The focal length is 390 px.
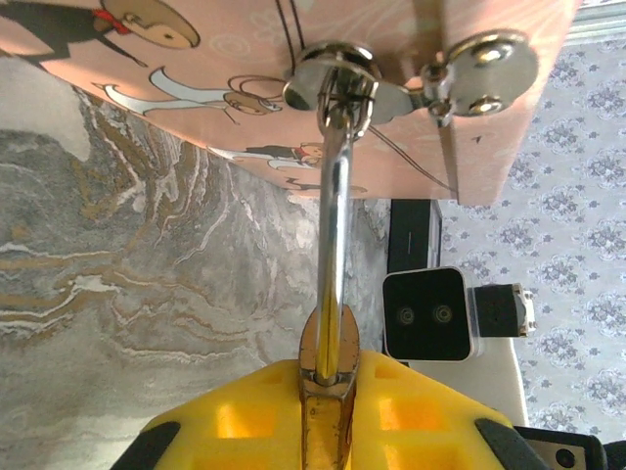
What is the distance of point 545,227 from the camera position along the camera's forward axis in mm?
630

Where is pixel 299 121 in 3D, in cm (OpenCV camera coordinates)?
(-0.4, -2.5, 8.4)

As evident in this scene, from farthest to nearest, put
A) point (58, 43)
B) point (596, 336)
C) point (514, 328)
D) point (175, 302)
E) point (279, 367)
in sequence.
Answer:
point (596, 336) → point (514, 328) → point (175, 302) → point (279, 367) → point (58, 43)

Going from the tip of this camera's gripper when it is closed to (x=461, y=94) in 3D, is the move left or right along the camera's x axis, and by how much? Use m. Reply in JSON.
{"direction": "right", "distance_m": 0.020}

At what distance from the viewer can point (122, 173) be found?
0.088m

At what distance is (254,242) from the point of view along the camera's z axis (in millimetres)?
146

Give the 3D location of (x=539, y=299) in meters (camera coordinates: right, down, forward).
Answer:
(0.359, 0.103, 0.617)

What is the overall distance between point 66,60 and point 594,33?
0.817 meters

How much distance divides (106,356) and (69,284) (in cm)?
2.0

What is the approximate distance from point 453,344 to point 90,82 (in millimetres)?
162

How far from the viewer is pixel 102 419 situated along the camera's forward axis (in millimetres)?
85

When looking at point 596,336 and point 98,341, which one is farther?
point 596,336

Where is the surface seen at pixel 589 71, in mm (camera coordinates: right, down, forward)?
(456, -274, 637)

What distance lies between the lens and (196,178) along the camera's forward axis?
0.370 feet

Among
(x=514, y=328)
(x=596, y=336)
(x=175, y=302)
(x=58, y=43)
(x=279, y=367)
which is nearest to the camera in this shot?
(x=58, y=43)

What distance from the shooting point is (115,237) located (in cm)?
8.7

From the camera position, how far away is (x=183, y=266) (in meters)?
0.109

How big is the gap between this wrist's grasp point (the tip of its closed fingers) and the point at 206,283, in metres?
0.049

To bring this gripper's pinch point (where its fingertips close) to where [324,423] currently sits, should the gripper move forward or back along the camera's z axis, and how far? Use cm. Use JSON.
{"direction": "back", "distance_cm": 2.1}

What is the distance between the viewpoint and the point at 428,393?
0.071 metres

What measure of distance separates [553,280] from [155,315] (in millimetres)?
667

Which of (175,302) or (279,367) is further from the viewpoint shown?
(175,302)

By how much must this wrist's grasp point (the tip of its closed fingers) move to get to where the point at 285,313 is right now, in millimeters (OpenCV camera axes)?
(-16, 0, 81)

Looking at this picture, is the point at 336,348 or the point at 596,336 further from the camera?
the point at 596,336

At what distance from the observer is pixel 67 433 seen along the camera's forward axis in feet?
0.255

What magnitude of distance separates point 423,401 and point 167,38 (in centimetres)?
7.3

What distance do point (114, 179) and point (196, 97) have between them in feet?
0.091
